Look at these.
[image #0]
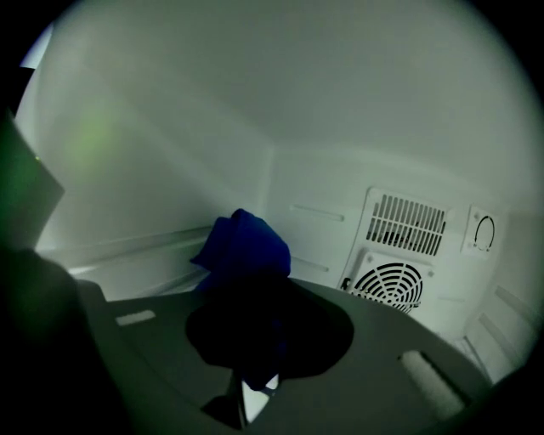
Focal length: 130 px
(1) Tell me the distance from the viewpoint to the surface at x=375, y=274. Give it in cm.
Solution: 10.0 centimetres.
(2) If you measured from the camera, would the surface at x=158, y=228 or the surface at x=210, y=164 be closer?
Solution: The surface at x=158, y=228.
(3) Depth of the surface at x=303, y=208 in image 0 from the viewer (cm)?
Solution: 13.4 centimetres.
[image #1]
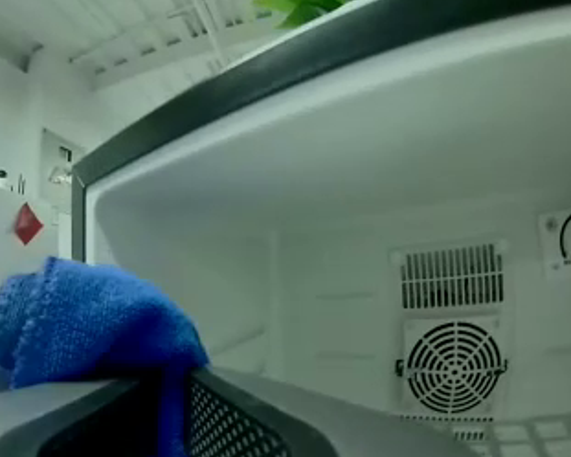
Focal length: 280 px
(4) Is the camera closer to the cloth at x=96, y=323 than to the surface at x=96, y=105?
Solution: Yes.
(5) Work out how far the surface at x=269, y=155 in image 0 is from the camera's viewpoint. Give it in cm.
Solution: 14.2 centimetres.
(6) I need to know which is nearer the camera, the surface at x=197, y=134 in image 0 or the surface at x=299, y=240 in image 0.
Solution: The surface at x=197, y=134 in image 0.
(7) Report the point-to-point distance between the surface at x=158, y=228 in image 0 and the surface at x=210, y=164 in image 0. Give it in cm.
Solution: 6.0 centimetres.
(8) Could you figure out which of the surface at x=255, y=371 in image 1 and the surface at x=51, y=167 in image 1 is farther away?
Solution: The surface at x=51, y=167 in image 1.
